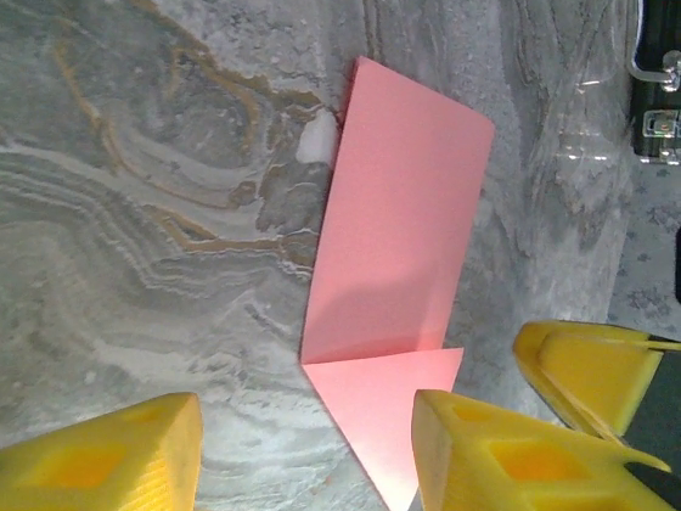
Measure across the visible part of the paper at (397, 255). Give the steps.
Actual size ≈ 15.5 cm
Edges: (361, 464), (427, 89)
Size in the image = √((427 - 361)² + (464 - 89)²) = 381 px
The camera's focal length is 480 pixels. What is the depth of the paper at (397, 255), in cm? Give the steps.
Distance = focal length × actual size / size in the image = 480 × 15.5 / 381 = 19.5 cm
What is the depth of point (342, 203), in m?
0.158
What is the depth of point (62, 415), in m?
0.101
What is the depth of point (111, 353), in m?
0.107
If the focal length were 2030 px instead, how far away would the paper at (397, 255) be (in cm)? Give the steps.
Distance = focal length × actual size / size in the image = 2030 × 15.5 / 381 = 82.6 cm
